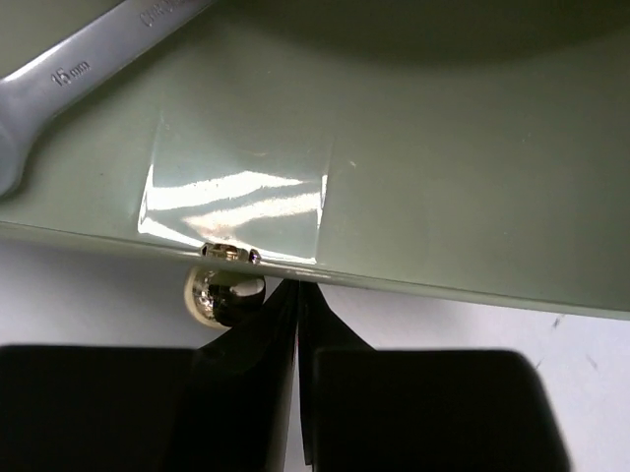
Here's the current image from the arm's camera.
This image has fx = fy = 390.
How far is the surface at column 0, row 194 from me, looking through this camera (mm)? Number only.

123

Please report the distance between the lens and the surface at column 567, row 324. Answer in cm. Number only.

20

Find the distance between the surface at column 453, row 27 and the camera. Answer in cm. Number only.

17

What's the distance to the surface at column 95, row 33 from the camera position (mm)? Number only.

124

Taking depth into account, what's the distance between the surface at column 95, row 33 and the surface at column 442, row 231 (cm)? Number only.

14

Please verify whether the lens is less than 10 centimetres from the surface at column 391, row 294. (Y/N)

N.

